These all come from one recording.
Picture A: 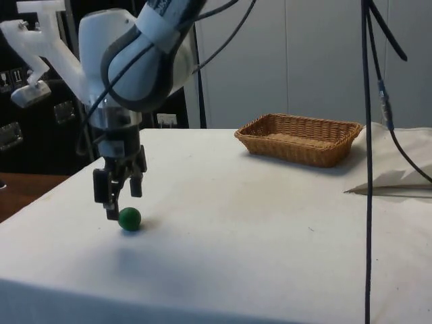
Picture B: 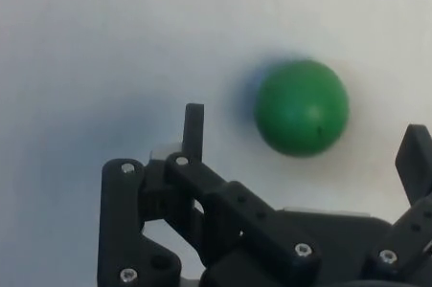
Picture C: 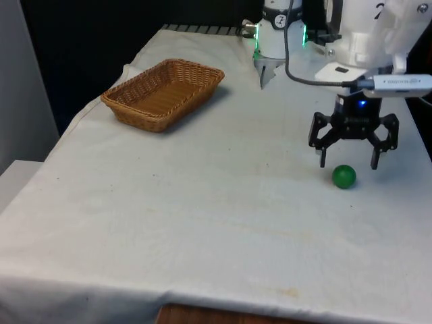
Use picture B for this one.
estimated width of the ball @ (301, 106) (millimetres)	42
